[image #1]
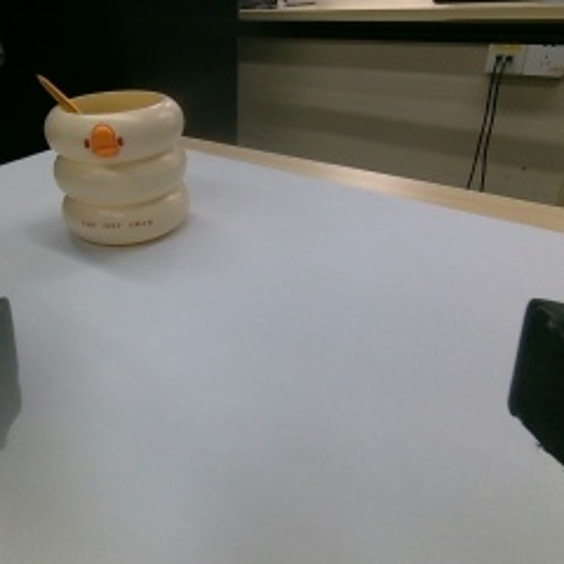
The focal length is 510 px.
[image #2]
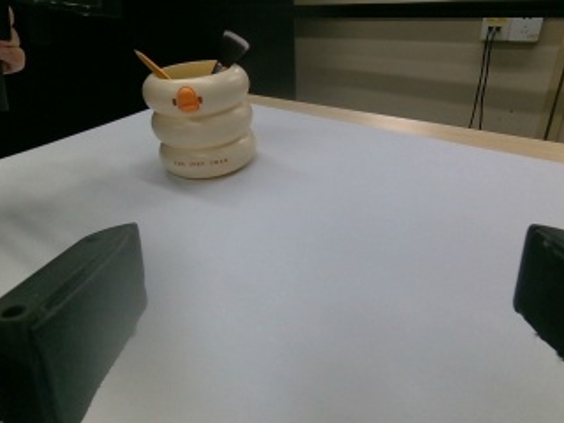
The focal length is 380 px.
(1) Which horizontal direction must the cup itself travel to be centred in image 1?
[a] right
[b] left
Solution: [a] right
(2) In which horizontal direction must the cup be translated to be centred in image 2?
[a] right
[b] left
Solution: [a] right
